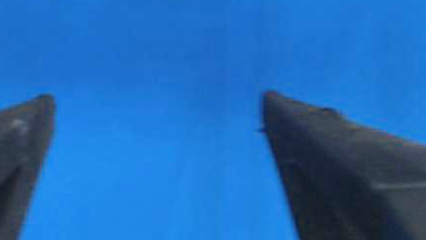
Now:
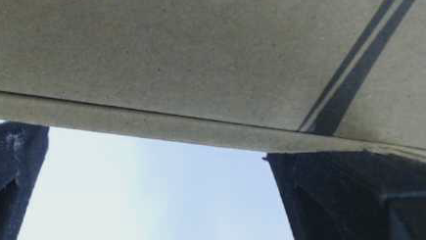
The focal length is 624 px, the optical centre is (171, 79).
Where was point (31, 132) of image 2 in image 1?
on the gripper
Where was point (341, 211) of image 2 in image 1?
on the gripper
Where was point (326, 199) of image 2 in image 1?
on the gripper
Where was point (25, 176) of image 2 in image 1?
on the gripper
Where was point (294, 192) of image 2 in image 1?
on the gripper
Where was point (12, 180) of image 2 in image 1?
on the gripper
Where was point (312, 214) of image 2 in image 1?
on the gripper
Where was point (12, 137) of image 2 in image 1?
on the gripper
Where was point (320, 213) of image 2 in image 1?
on the gripper
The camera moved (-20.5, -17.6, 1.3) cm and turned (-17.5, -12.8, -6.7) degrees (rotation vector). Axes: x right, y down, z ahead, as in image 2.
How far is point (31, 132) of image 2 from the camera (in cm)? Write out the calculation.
Match in image 1: it moves with the camera, so can't triangulate
Estimated depth ≈ 14.5 cm
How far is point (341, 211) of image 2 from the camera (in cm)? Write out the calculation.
Match in image 1: it moves with the camera, so can't triangulate
Estimated depth ≈ 10.9 cm
